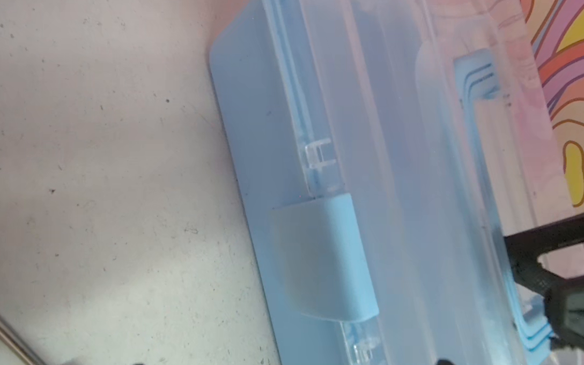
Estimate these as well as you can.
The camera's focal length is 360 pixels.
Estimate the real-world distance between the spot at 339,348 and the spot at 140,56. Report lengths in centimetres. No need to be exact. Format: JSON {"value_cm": 17}
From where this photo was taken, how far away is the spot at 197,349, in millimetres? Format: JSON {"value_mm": 183}
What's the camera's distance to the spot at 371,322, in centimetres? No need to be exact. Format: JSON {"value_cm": 15}
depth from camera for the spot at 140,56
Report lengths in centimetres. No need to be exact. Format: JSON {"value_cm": 19}
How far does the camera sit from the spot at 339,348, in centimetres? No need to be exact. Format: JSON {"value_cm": 16}
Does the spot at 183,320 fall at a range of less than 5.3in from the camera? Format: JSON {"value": false}
